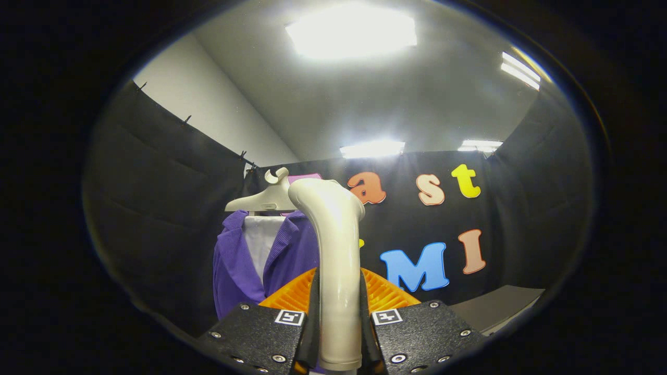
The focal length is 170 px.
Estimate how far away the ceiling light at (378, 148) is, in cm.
311.4
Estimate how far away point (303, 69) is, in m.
1.44
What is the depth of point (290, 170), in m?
1.16
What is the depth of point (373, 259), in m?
0.81
